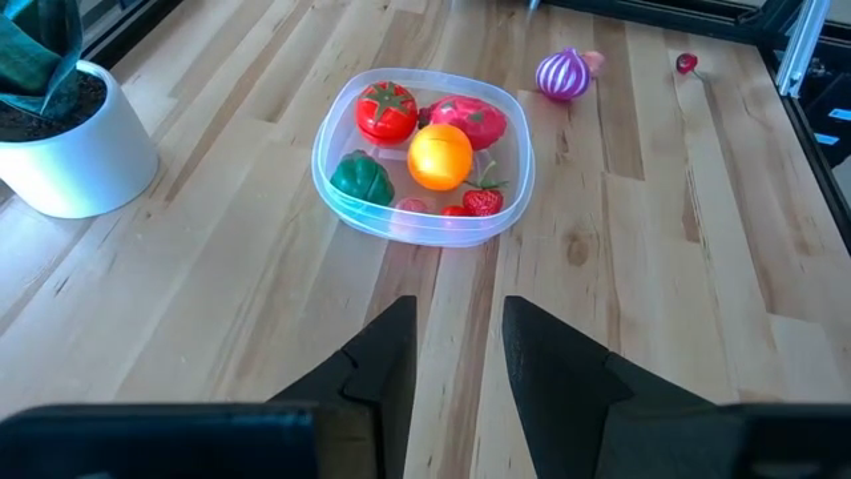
Give the depth of the red tomato relative to the camera. Answer: About 352 mm
24 mm of clearance, enough for the orange-yellow fruit? Return a boolean. Answer: False
